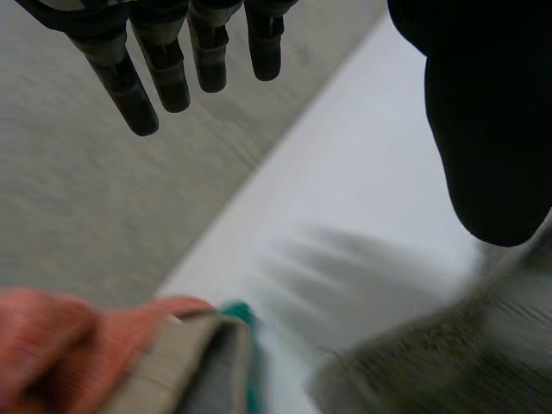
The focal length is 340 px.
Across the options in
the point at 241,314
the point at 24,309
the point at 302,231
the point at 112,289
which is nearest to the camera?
the point at 24,309

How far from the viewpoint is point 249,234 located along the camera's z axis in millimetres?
428

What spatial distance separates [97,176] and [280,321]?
358 mm

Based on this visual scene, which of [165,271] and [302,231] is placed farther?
[165,271]

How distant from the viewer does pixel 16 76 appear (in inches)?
16.84

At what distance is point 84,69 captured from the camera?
45.6 cm

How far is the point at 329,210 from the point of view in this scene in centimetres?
33.5

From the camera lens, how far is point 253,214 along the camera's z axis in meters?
0.46

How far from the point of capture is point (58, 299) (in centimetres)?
19.8

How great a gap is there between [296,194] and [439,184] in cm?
18.7

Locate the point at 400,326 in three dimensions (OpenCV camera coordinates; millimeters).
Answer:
(72, 68, 196)

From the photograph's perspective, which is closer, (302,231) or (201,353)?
(201,353)

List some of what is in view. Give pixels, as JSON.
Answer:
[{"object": "towel", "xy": [448, 354]}]

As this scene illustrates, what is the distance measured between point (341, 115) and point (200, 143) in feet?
0.73

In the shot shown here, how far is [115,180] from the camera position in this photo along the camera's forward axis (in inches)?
19.16

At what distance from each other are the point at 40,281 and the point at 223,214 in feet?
0.88

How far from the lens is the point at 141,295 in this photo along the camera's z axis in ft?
1.70

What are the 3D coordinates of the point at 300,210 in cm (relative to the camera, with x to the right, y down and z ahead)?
(2.6, 0.0, 37.8)
